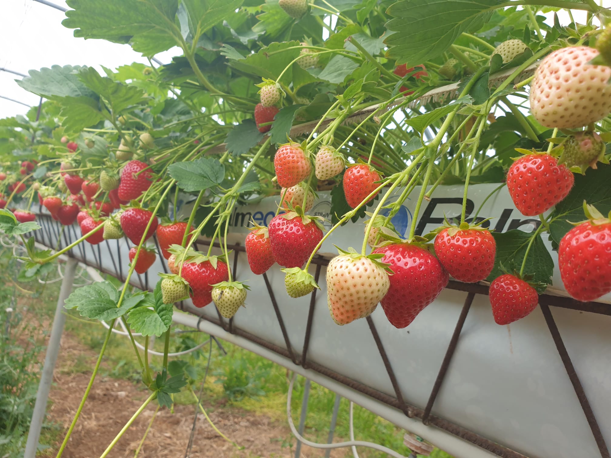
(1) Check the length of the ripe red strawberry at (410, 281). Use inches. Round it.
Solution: 2 in
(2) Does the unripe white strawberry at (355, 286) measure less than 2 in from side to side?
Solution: yes
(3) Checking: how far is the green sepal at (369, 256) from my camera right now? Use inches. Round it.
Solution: 9 in
